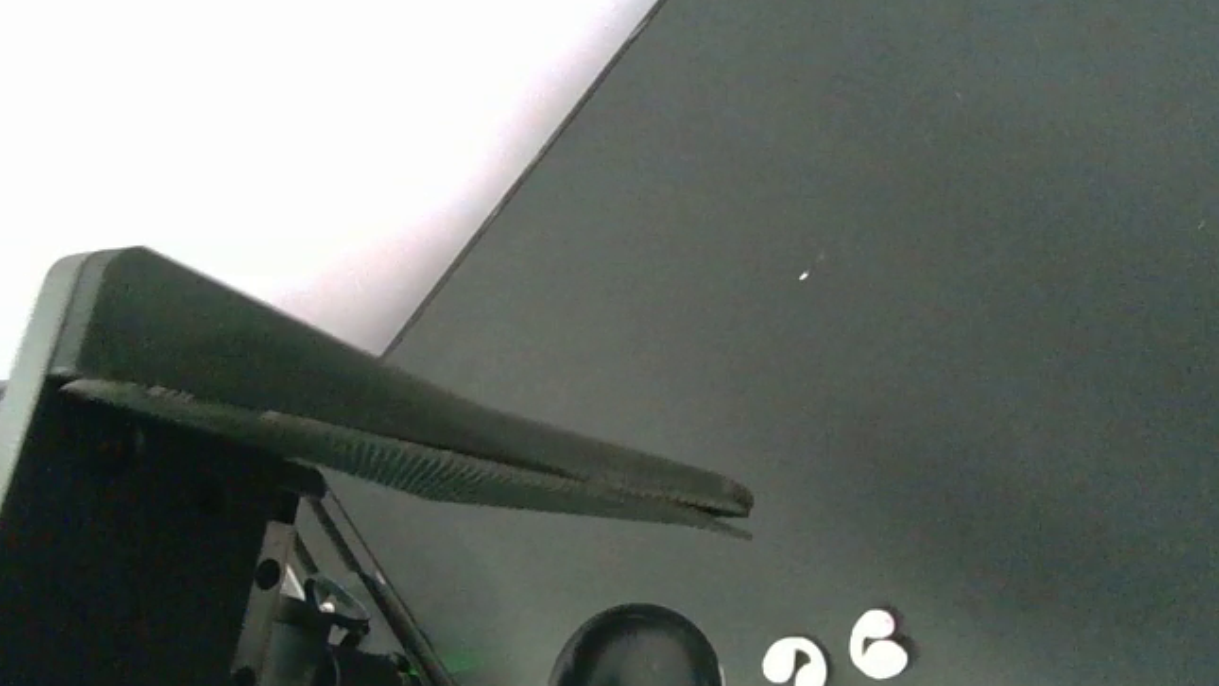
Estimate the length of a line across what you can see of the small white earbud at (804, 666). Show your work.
Actual span ≈ 2.7 cm
Edges: (768, 651), (826, 675)
Span in the image = √((826 − 768)² + (675 − 651)²) = 63 px
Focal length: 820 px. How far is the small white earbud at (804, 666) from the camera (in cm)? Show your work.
Depth = focal length × actual span ÷ span in the image = 820 × 2.7 ÷ 63 = 35.1 cm
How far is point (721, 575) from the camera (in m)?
0.410
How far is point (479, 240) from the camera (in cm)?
64.7
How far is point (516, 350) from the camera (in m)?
0.567
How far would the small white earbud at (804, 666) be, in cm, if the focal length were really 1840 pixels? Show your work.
Depth = focal length × actual span ÷ span in the image = 1840 × 2.7 ÷ 63 = 78.9 cm
